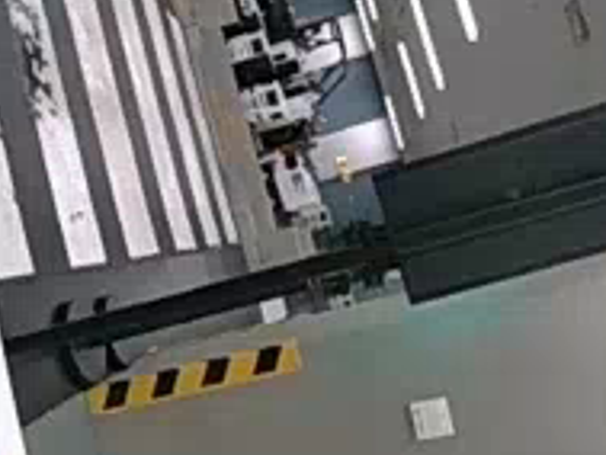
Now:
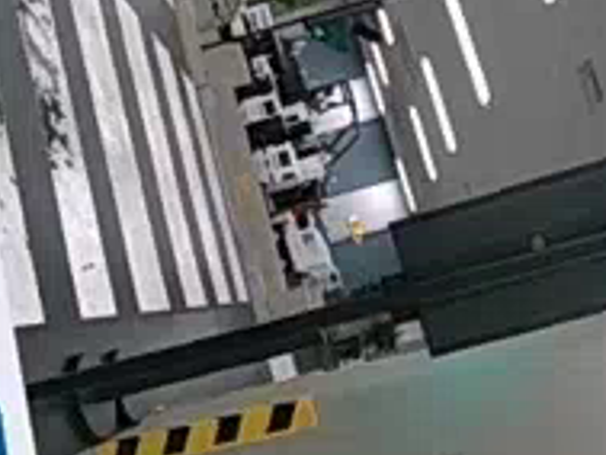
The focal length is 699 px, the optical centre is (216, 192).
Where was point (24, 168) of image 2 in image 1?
[7, 114]
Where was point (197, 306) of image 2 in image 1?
[186, 248]
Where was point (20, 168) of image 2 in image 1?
[4, 115]
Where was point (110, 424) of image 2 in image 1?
[101, 368]
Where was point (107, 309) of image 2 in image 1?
[96, 257]
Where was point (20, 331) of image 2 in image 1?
[10, 286]
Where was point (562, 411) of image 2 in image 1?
[538, 351]
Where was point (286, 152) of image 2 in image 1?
[274, 91]
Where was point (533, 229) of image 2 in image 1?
[513, 179]
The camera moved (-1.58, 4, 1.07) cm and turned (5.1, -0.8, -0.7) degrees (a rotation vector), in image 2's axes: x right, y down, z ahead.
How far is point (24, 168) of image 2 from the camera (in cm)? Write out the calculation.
Same point in image 1: (7, 114)
Lens distortion: small
With the camera's turn undone = (7, 114) rotated by (-5.1, 0.8, 0.7) degrees = (19, 174)
Disparity in y = 174 - 168 = 6 px, too small to triangulate
Depth ≈ 257.0 cm
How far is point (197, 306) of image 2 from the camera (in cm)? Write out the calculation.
Same point in image 1: (186, 248)
Lens distortion: small
With the camera's turn undone = (186, 248) rotated by (-5.1, 0.8, 0.7) degrees = (194, 311)
Disparity in y = 311 - 306 = 5 px, too small to triangulate
Depth ≈ 457.4 cm
